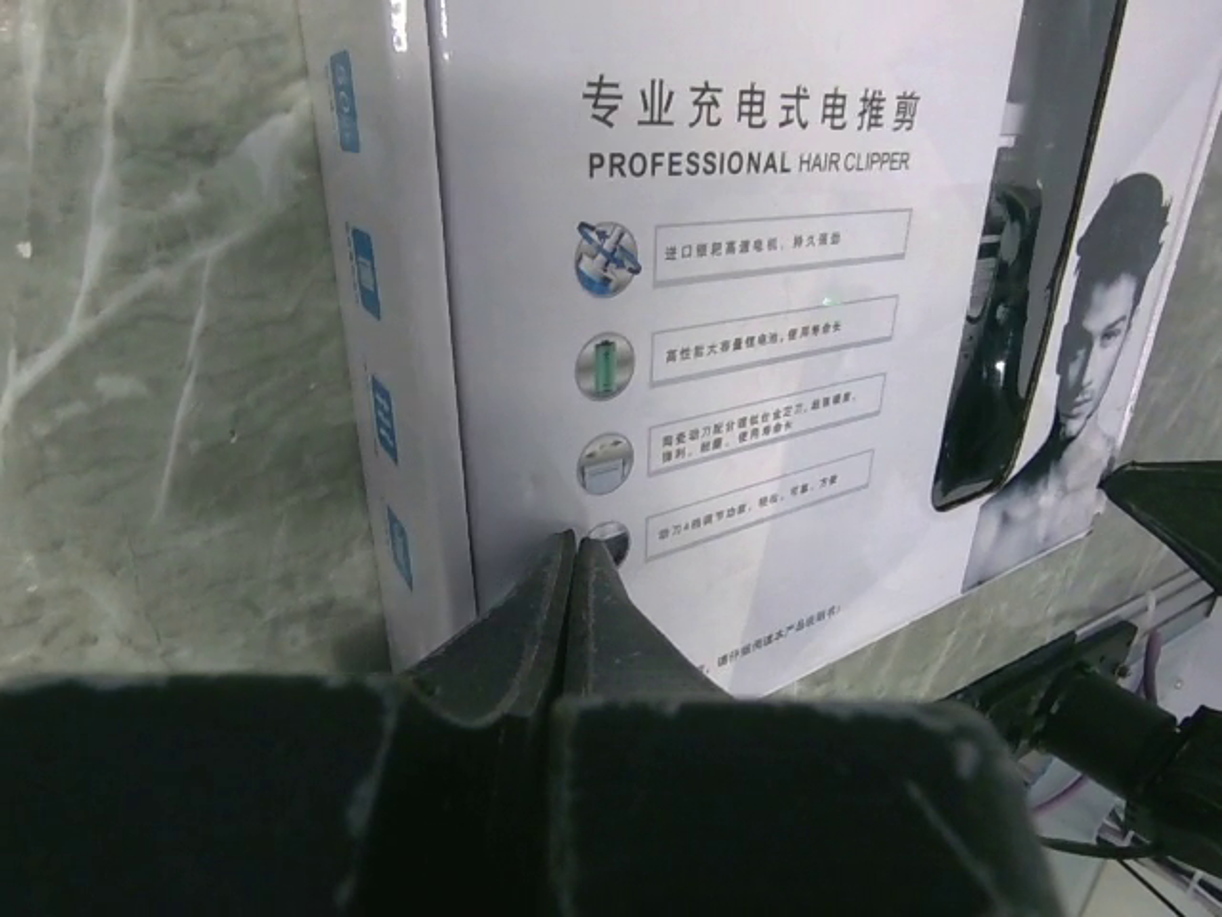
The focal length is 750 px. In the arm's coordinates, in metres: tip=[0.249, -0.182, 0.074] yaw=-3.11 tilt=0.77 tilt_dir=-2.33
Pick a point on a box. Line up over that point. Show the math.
Box: at (663, 253)
Where the gripper would land: (572, 547)
Gap right in the image ≈ 0.019 m
Gap up in the image ≈ 0.057 m
Image right, in the arm's axes = (cos(yaw), sin(yaw)) = (cos(-3.11), sin(-3.11)) = (-1.000, -0.032)
Image up, in the arm's axes = (-sin(yaw), cos(yaw)) = (0.032, -1.000)
Move = gap right * image right + gap up * image up = 0.019 * (-1.000, -0.032) + 0.057 * (0.032, -1.000) = (-0.017, -0.058) m
Target = tip + move = (0.249, -0.182) + (-0.017, -0.058) = (0.232, -0.240) m
Distance to move = sqrt((-0.017)^2 + (-0.058)^2) = 0.060 m
Lined up to begin with (within 0.02 m)? 0.060 >= 0.02, so no
